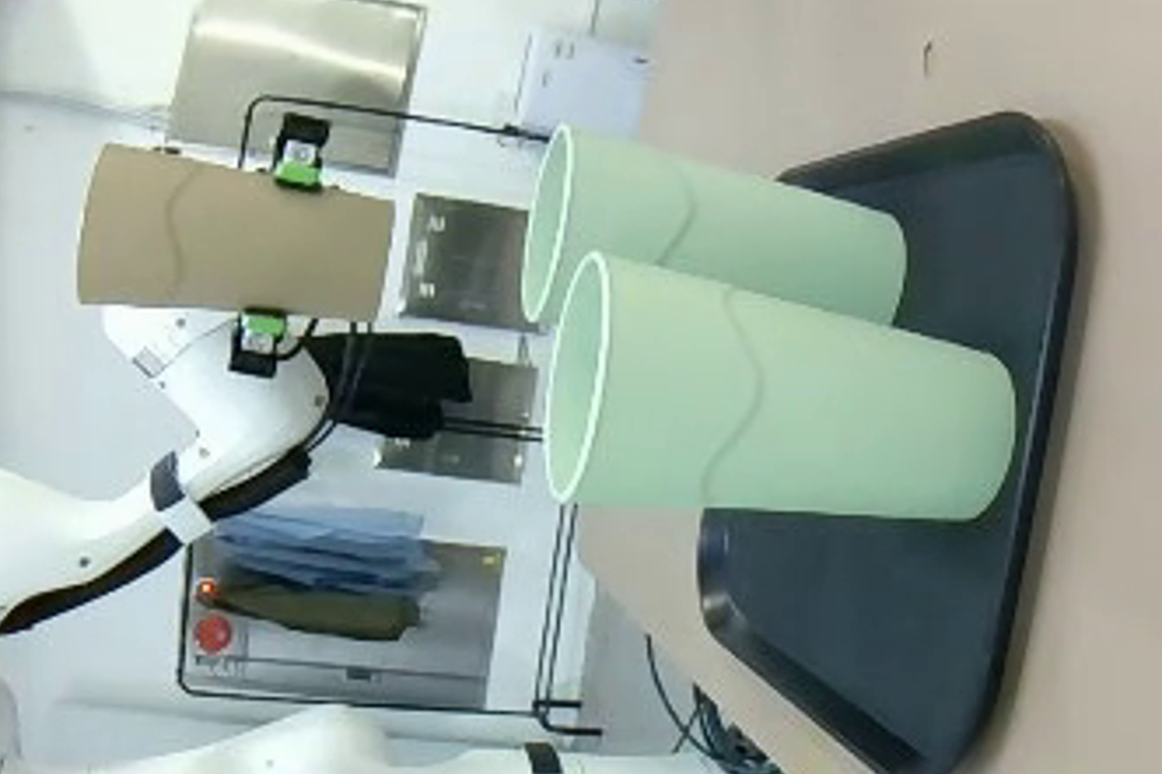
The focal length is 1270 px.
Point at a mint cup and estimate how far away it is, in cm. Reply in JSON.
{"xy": [628, 201], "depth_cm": 49.0}
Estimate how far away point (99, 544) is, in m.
0.83
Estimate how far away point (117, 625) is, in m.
4.09
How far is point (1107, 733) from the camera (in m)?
0.39
